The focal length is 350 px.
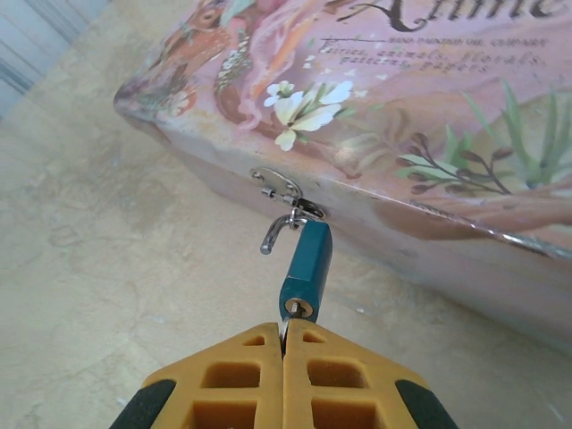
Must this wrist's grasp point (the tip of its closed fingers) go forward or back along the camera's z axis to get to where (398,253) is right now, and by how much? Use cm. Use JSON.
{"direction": "forward", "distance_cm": 3.2}

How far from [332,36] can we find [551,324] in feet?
0.398

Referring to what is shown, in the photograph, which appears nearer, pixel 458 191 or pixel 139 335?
pixel 458 191

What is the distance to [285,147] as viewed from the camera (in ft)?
0.378

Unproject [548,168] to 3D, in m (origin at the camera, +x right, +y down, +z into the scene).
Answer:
(0.058, -0.010, 0.076)

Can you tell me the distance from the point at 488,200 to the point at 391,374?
4.4cm

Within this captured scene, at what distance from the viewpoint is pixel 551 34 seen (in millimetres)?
92

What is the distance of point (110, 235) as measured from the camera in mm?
272

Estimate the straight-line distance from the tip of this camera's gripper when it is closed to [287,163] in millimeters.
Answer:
52

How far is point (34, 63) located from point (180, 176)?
49.0cm

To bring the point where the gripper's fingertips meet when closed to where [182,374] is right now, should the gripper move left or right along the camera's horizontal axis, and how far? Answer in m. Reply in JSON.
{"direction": "left", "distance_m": 0.020}

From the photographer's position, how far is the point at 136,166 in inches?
11.90

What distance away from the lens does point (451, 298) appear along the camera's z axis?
145 mm

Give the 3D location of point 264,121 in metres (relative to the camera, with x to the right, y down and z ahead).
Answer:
(-0.007, -0.032, 0.127)

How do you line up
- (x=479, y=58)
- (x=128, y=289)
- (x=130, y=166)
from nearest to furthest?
(x=479, y=58) → (x=128, y=289) → (x=130, y=166)

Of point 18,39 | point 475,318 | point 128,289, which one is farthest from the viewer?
point 18,39

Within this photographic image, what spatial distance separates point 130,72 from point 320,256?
391 mm

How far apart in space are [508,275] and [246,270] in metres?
0.140

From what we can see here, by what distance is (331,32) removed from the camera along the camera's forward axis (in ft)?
0.442

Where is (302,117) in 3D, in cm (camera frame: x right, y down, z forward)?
(0.6, -3.2, 11.9)

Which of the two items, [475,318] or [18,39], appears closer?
[475,318]

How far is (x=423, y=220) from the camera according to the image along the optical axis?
0.087m

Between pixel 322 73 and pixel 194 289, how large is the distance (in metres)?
0.146

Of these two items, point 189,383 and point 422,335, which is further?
point 422,335

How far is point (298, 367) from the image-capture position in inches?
2.70

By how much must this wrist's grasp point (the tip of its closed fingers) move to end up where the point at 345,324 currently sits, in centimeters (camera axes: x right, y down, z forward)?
(2.8, 1.9, 7.0)

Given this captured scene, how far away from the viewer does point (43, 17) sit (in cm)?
55.8
